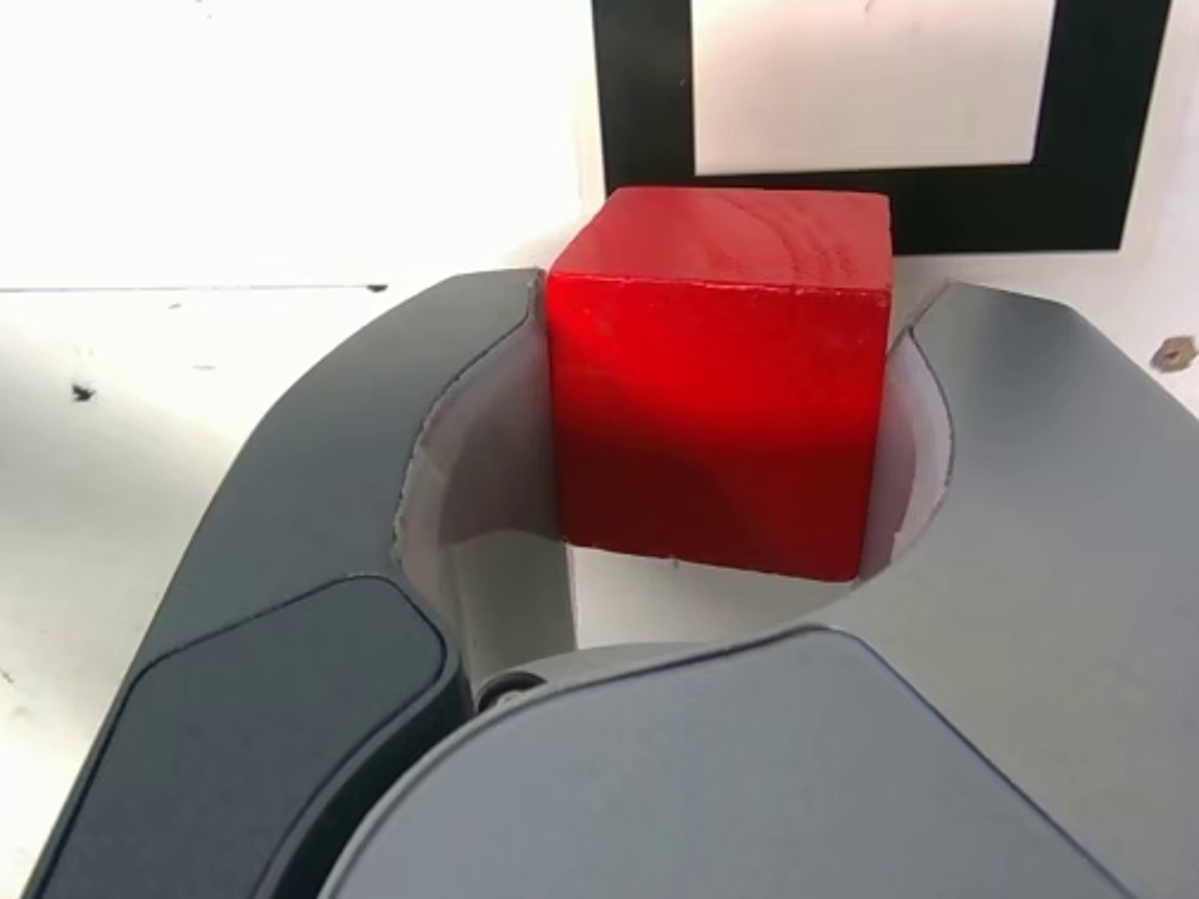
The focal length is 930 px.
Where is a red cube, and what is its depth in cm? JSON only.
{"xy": [714, 315], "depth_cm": 10.7}
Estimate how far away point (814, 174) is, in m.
0.18
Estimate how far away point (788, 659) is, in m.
0.06
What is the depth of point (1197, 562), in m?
0.07
